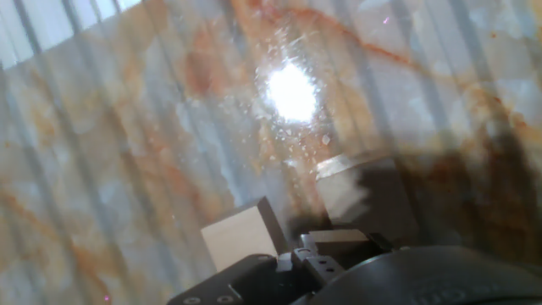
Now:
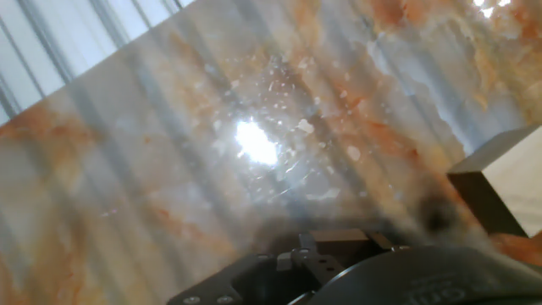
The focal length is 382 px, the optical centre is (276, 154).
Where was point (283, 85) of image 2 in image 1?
[106, 123]
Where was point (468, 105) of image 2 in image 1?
[245, 169]
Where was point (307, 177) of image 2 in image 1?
[114, 198]
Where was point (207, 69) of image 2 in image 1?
[54, 102]
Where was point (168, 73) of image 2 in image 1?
[26, 98]
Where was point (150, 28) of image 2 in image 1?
[18, 62]
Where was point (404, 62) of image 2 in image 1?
[202, 124]
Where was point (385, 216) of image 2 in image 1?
[164, 238]
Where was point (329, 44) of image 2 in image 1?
[148, 99]
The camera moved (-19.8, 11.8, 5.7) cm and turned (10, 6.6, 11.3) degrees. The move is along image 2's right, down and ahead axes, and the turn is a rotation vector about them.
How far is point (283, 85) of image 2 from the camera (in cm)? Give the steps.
Match in image 1: (106, 123)
Lens distortion: small
Without the rotation = (106, 123) rotated by (-10, -6.6, -11.3) degrees = (52, 231)
Shift in x = 52 - 283 = -231 px
Pixels from centre = 52 - 276 = -224 px
Depth = (focal length * move right - pixels from centre * move ahead) / shift = (382 * (-19.8) - (-224) * 5.7) / (-231) = (-7563.6 - (-1276.8)) / (-231) = -6286.8 / (-231) = 27.2 cm
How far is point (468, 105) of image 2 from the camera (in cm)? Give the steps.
Match in image 1: (245, 169)
Lens distortion: small
Without the rotation = (245, 169) rotated by (-10, -6.6, -11.3) degrees = (209, 248)
Shift in x = 209 - 468 = -259 px
Pixels from centre = 209 - 276 = -67 px
Depth = (focal length * move right - pixels from centre * move ahead) / shift = (382 * (-19.8) - (-67) * 5.7) / (-259) = (-7563.6 - (-381.9)) / (-259) = -7181.7 / (-259) = 27.7 cm
